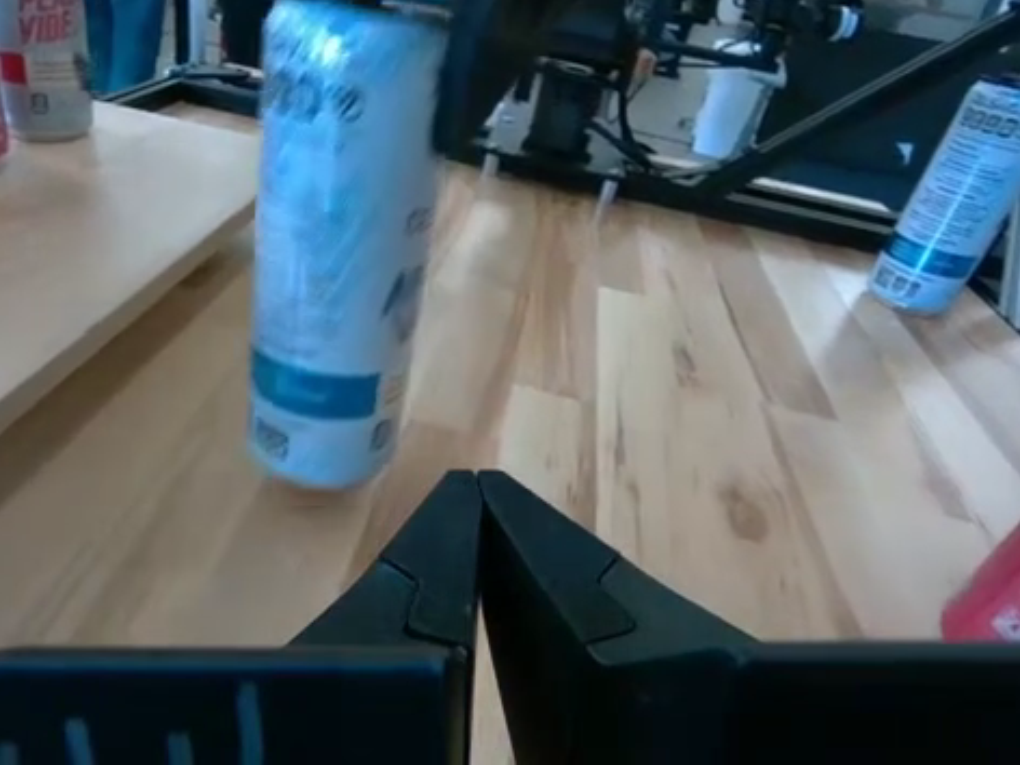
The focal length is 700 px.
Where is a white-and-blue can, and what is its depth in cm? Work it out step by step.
Position in the image: (1012, 117)
Opposite edges: (929, 168), (1006, 216)
Apparent size = √((1006 − 929)² + (216 − 168)²) = 91 px
True size ≈ 5.8 cm
Depth = focal length × true size / apparent size = 700 × 5.8 / 91 = 44.6 cm
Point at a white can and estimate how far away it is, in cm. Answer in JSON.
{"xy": [52, 37], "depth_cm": 38.5}
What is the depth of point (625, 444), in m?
0.331
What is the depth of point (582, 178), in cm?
62.7
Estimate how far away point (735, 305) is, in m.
0.480
